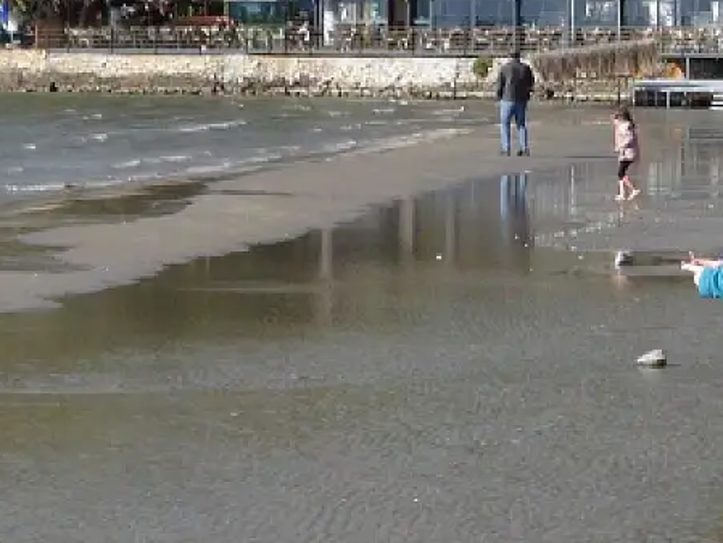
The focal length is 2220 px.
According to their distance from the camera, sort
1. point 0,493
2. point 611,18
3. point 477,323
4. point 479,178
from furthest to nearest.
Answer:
point 611,18 > point 479,178 > point 477,323 > point 0,493

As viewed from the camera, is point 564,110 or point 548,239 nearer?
point 548,239

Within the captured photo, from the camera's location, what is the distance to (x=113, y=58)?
73.8 metres

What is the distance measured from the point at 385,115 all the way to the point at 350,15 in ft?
56.2

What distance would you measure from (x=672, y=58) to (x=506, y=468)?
47902 mm

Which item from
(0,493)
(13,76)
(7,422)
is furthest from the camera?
(13,76)

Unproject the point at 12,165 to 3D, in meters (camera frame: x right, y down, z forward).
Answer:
(-6.06, -1.84, 38.89)

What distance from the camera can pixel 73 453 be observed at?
34.4ft

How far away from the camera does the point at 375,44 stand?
6878cm

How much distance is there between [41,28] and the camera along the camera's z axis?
78636 millimetres

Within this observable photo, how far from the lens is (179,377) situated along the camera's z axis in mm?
12793

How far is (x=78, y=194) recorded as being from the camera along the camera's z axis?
29.6m

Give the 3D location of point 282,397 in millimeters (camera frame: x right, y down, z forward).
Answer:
(-425, 678, 12003)

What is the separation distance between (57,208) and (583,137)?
15.3m

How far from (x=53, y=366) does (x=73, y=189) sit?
1796 centimetres

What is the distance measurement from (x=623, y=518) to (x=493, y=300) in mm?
7331

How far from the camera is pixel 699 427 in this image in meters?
10.6

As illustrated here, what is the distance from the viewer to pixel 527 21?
65925mm

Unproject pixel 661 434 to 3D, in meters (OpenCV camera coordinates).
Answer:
(1.43, 0.78, 10.54)

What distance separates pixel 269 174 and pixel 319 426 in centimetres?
2030

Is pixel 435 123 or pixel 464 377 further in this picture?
pixel 435 123

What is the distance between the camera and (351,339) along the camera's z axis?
14.3 m

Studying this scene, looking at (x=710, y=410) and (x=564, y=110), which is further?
(x=564, y=110)
